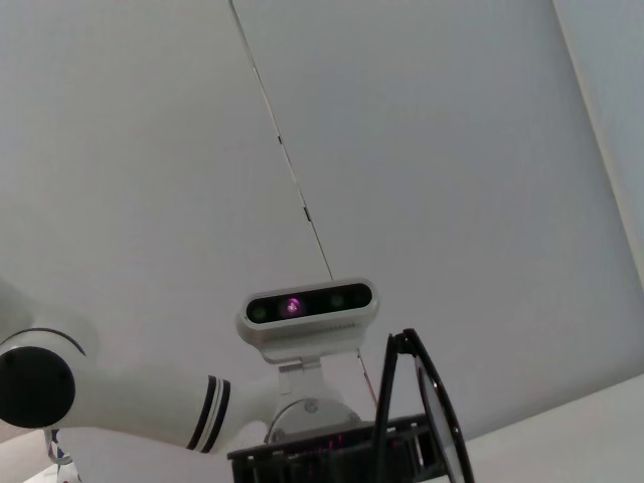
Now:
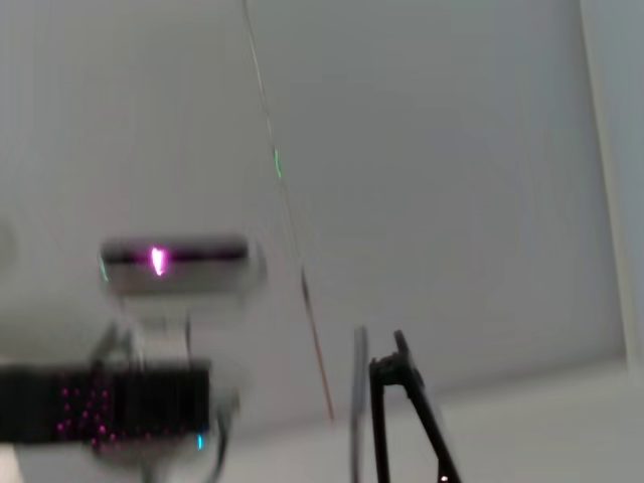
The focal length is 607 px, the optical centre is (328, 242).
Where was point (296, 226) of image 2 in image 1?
[329, 246]
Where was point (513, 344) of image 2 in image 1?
[545, 326]
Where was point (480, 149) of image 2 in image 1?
[488, 151]
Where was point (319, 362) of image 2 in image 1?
[367, 368]
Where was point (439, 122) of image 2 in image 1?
[446, 131]
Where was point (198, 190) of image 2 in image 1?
[236, 226]
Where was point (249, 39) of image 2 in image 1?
[263, 83]
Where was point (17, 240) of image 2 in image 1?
[80, 295]
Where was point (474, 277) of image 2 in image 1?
[499, 269]
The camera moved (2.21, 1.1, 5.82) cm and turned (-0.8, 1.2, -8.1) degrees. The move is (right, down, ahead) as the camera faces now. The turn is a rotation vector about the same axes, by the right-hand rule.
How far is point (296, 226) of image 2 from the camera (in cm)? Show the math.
Match in image 1: (329, 246)
Lens distortion: small
Corrected for the turn = (329, 246) rotated by (0.8, -1.2, 8.1) degrees = (316, 237)
Shift in x = 316 - 296 = 20 px
Pixels from centre = 316 - 328 = -12 px
Depth = (focal length × move right - pixels from centre × move ahead) / shift = (607 × 2.21 - (-12) × 5.82) / 20 = (1341.47 - (-69.84)) / 20 = 1411.31 / 20 = 70.6 cm
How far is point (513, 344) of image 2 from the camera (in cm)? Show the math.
Match in image 1: (545, 326)
Lens distortion: small
Corrected for the turn = (545, 326) rotated by (0.8, -1.2, 8.1) degrees = (517, 345)
Shift in x = 517 - 513 = 4 px, too small to triangulate
Estimated depth ≈ 76.6 cm
